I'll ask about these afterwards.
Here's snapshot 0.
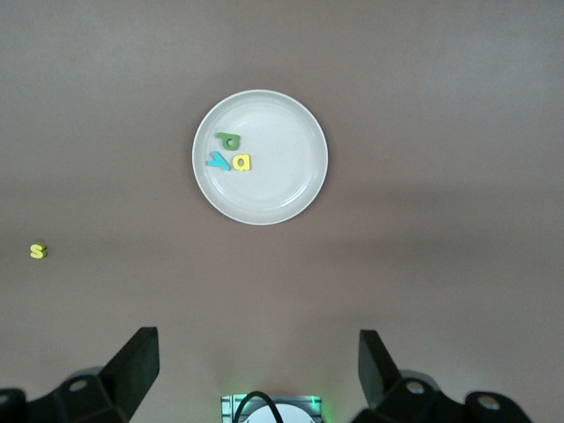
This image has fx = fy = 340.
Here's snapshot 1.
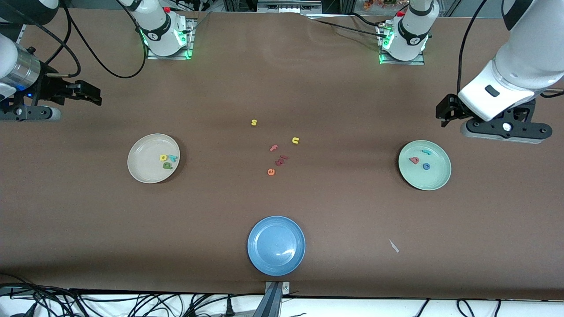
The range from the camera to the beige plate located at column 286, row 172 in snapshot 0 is 52.6 cm.
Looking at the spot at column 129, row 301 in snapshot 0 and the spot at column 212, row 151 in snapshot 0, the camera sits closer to the spot at column 212, row 151 in snapshot 0.
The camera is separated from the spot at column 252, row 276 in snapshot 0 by 58.4 cm.
